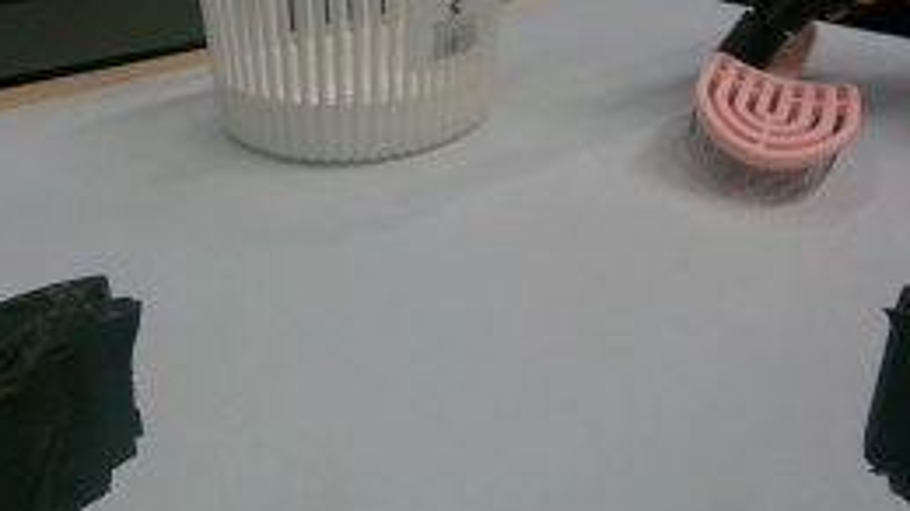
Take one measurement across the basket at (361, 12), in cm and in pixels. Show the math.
Actual size ≈ 13.7 cm
Edges: (204, 12), (498, 12)
Apparent size = 498 - 204 = 294 px
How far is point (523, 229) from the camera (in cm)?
31.5
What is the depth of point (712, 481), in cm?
20.1
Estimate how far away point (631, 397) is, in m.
0.229
